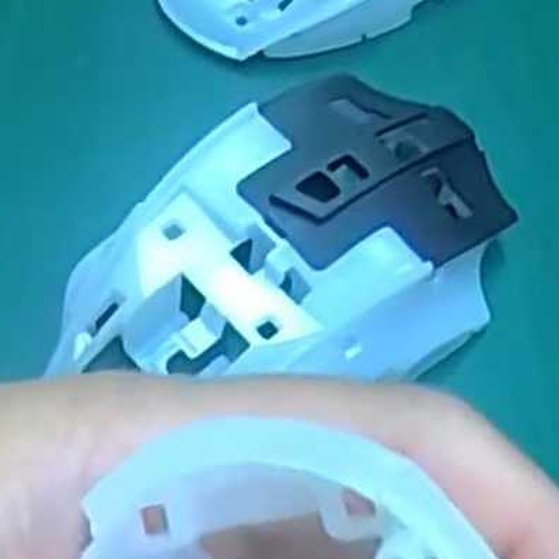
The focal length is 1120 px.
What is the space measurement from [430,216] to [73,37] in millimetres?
112

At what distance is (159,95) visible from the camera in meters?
0.283

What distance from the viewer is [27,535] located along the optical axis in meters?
0.128

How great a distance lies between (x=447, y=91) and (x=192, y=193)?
3.13 inches

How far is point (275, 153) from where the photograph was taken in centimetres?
23.5

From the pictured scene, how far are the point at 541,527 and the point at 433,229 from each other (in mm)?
120

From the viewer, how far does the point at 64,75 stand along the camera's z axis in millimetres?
285

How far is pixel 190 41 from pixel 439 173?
0.257ft

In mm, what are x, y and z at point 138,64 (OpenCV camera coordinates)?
(-37, -56, 286)

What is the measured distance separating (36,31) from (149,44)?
0.032 metres

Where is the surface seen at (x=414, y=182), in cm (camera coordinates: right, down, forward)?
(2.9, -2.1, 24.1)

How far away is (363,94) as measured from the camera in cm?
26.4

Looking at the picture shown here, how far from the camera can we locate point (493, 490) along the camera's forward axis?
0.127 metres

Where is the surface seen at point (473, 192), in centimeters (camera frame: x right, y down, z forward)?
(4.4, -2.0, 25.2)

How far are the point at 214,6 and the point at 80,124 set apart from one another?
45 mm

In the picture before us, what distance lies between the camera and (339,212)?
0.228 m

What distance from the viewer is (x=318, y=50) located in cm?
28.6

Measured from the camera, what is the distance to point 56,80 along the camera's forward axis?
28.5 centimetres
